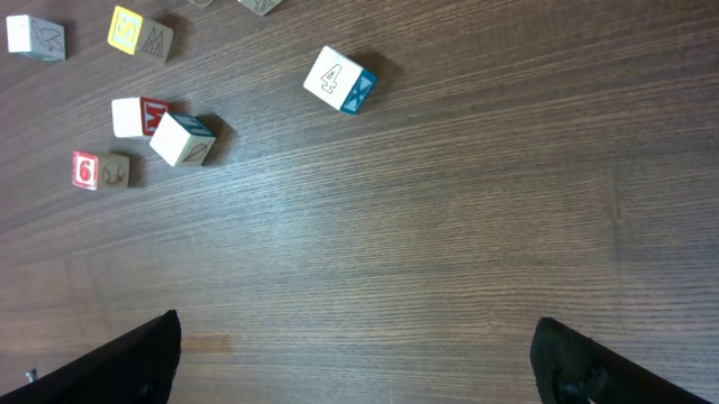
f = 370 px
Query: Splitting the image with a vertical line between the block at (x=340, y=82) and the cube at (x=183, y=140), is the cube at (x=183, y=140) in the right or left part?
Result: Left
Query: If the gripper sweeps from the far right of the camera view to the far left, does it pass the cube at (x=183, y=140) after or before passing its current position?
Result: After
